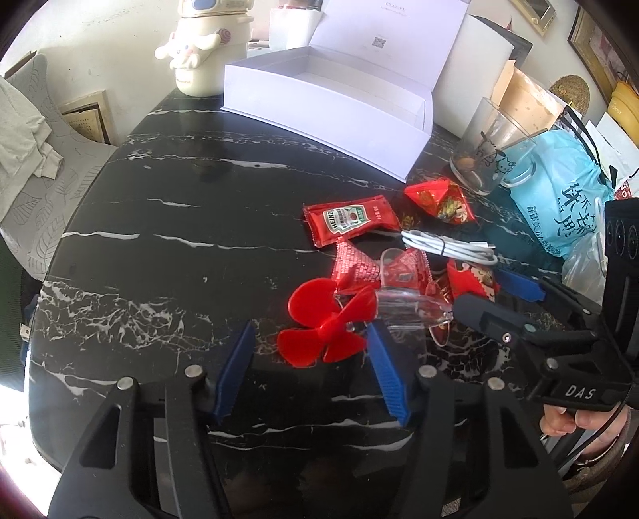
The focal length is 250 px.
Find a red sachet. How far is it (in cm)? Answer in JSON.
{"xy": [334, 220], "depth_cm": 17.0}
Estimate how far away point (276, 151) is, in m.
0.21
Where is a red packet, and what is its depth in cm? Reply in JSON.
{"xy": [467, 276], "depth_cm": 13.3}
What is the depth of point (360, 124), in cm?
19.8
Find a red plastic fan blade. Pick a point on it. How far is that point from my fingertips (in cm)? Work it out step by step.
Where the fingertips would meet: at (311, 320), depth ~ 13.1 cm
Red plastic fan blade: at (311, 303), depth ~ 11.1 cm
Ahead = object depth - fingertip depth = 11.1 - 13.1 = -2.0 cm
Right of the fingertips ~ 0.0 cm
Down from the fingertips ~ -1.3 cm
Total distance = sqrt(ahead**2 + right**2 + down**2) = sqrt((-2.0)**2 + 0.0**2 + (-1.3)**2) = 2.4 cm
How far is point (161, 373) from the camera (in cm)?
10.3
